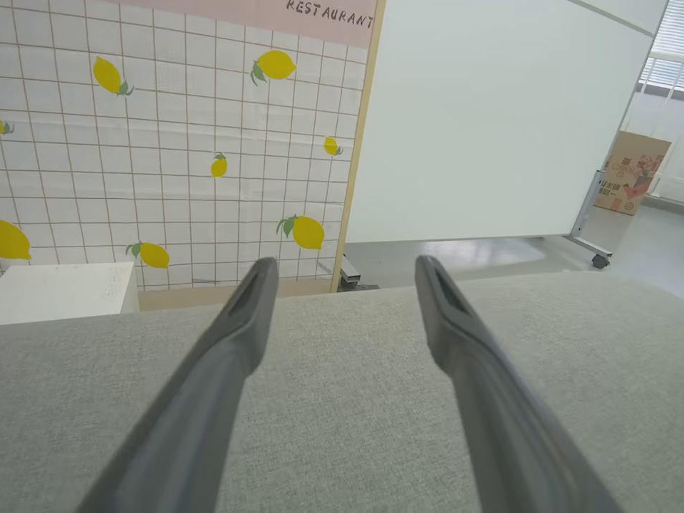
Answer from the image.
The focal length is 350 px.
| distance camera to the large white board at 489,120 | 110.1 centimetres |
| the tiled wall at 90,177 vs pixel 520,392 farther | the tiled wall at 90,177 |
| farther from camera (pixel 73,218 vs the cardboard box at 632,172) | the cardboard box at 632,172 |
